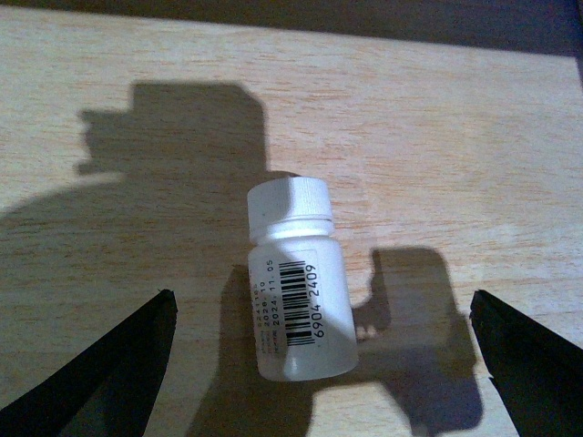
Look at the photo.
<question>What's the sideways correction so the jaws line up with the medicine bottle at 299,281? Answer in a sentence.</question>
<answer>It's 0.2 inches to the left.</answer>
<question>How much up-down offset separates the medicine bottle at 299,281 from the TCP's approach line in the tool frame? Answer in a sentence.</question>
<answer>Shift 0.3 inches up to line up.</answer>
